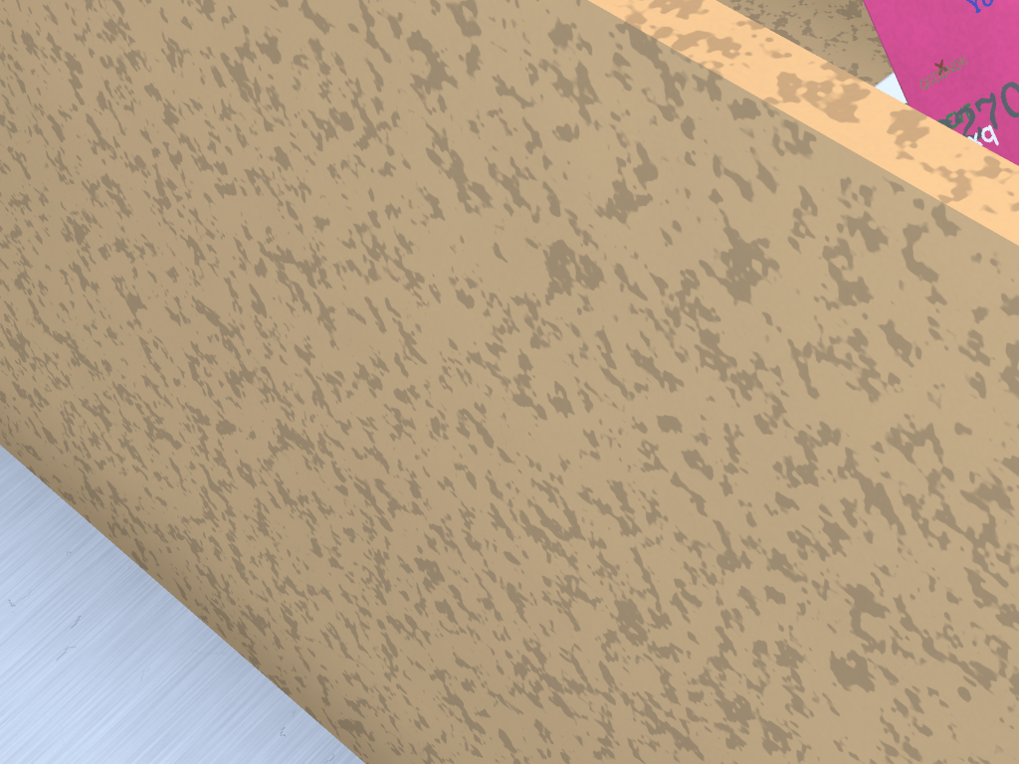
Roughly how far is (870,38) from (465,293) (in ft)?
1.02

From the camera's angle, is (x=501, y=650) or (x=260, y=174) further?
(x=501, y=650)

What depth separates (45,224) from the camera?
1.455 feet

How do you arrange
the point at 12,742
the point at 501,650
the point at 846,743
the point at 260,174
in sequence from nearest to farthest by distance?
1. the point at 846,743
2. the point at 260,174
3. the point at 501,650
4. the point at 12,742

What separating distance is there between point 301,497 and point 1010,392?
189 mm

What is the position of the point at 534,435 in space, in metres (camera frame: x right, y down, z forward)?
(0.004, 0.008, 0.344)

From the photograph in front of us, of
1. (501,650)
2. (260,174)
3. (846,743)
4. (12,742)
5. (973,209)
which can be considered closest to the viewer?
(973,209)

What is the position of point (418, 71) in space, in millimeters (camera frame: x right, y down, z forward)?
(-12, -41, 314)

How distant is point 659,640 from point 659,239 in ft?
0.26

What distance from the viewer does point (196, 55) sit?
360 millimetres

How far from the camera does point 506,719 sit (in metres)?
0.41

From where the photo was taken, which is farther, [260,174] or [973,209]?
[260,174]

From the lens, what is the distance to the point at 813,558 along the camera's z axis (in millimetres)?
305

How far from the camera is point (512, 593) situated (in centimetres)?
37.8

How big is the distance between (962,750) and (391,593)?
0.14 meters

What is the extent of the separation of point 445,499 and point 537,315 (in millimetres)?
62

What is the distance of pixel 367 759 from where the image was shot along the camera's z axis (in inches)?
18.42

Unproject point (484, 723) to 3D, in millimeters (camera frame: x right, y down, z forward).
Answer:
(-4, 60, 415)

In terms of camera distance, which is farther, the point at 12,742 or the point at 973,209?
the point at 12,742

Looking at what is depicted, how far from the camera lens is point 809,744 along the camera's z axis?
0.33 m

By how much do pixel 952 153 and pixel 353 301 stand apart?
0.13 metres

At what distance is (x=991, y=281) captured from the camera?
0.25 metres

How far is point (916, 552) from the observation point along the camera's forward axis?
0.29 meters
